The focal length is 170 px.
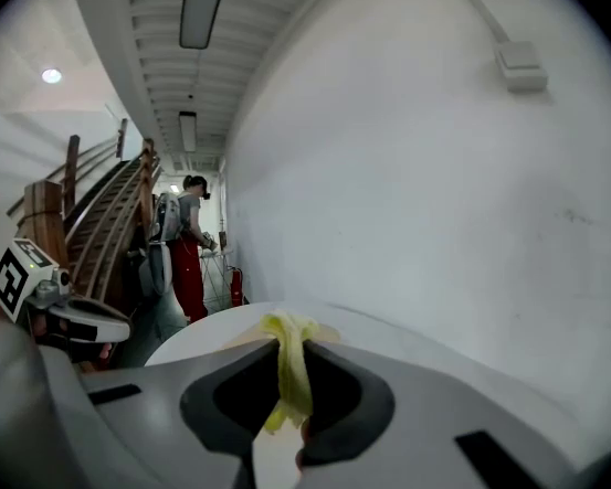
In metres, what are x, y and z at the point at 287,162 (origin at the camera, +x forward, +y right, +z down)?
(0.807, -0.086, -0.418)

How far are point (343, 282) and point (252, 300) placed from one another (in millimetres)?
1356

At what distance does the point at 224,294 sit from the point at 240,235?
2.552 ft

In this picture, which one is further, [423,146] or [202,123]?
[202,123]

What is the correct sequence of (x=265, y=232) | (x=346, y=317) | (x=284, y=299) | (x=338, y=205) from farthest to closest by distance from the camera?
(x=265, y=232), (x=284, y=299), (x=338, y=205), (x=346, y=317)

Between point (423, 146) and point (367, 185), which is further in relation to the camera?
point (367, 185)

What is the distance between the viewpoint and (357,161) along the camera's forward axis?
0.466 m

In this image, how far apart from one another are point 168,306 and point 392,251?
255.0 cm

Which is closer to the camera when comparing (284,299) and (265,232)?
(284,299)

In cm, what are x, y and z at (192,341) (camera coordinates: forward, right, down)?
(30.1, -25.9, 22.3)

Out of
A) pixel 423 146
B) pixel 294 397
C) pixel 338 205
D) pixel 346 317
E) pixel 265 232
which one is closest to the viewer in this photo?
pixel 294 397

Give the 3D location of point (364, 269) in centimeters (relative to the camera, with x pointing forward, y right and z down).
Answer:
(48.1, 17.5, 7.4)

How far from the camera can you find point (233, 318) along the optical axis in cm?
40.9

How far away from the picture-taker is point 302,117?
2.181ft

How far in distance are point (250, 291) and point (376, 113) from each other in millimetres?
1736

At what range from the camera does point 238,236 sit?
6.336 feet

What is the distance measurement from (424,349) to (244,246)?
1.687 metres

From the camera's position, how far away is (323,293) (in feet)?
2.141

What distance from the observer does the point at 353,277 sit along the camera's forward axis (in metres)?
0.520

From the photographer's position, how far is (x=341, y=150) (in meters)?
0.509

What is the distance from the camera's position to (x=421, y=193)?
33.1 cm

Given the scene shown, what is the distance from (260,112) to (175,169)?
343.0 cm

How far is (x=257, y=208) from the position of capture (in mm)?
1238
